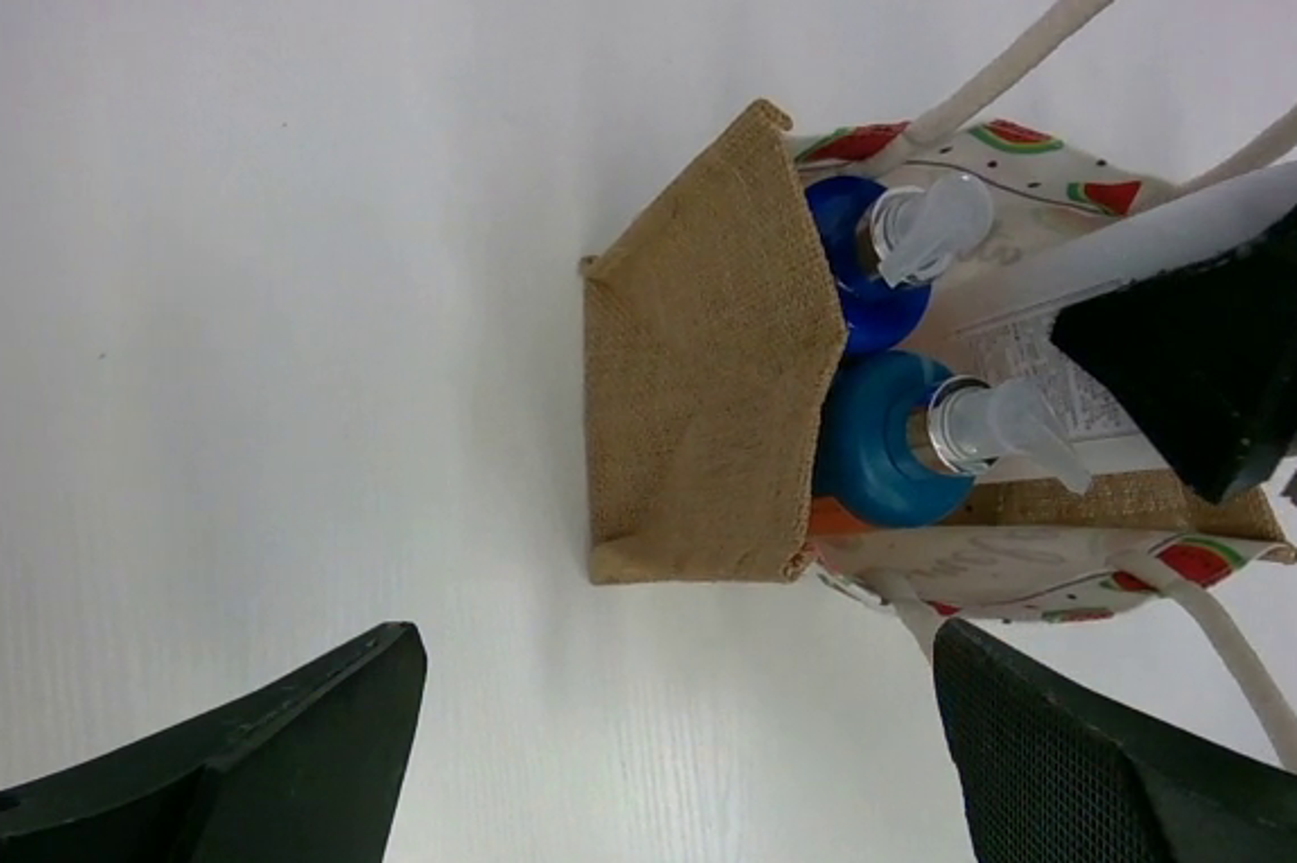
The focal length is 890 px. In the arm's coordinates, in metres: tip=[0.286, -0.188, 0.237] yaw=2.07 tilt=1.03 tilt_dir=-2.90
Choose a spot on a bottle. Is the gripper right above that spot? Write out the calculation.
Bottle: pixel (911, 432)
Spot straight below the gripper: (466, 631)
Error right in the image ~ 0.100 m
Error up in the image ~ 0.057 m
Image right, in the arm's axes = (cos(yaw), sin(yaw)) = (cos(2.07), sin(2.07)) = (-0.479, 0.878)
Image up, in the arm's axes = (-sin(yaw), cos(yaw)) = (-0.878, -0.479)
Move = error right * image right + error up * image up = 0.100 * (-0.479, 0.878) + 0.057 * (-0.878, -0.479) = (-0.098, 0.060) m
New position = tip + move = (0.286, -0.188) + (-0.098, 0.060) = (0.188, -0.128) m
Length of the move = sqrt((-0.098)**2 + 0.060**2) = 0.115 m
Lined up (within 0.02 m)? 0.115 >= 0.02, so no
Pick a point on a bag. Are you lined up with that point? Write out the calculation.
Bag: pixel (710, 308)
Spot straight below the gripper: (466, 631)
Error right in the image ~ 0.063 m
Error up in the image ~ 0.108 m
Image right, in the arm's axes = (cos(yaw), sin(yaw)) = (cos(2.07), sin(2.07)) = (-0.479, 0.878)
Image up, in the arm's axes = (-sin(yaw), cos(yaw)) = (-0.878, -0.479)
Move = error right * image right + error up * image up = 0.063 * (-0.479, 0.878) + 0.108 * (-0.878, -0.479) = (-0.125, 0.004) m
New position = tip + move = (0.286, -0.188) + (-0.125, 0.004) = (0.161, -0.184) m
Length of the move = sqrt((-0.125)**2 + 0.004**2) = 0.125 m
Lined up (within 0.02 m)? 0.125 >= 0.02, so no
